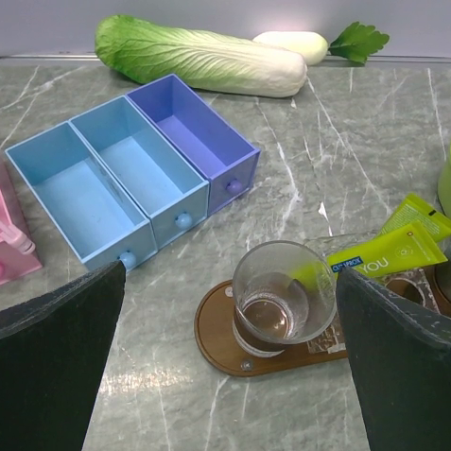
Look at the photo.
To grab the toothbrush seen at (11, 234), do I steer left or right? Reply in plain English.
To bring the tool in line with the toothbrush seen at (11, 234), nudge it left.
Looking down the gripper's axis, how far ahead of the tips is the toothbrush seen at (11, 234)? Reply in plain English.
Only counting the approach direction, the toothbrush seen at (11, 234) is forward of the fingertip plane by 12.3 centimetres.
